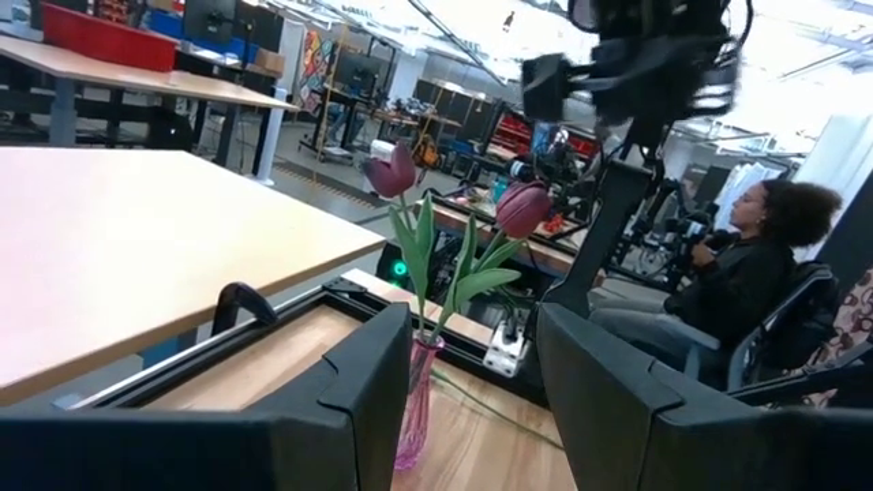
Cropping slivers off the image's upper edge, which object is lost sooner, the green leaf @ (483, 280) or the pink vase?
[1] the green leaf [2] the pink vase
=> 1
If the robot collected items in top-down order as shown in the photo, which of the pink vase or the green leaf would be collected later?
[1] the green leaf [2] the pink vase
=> 2
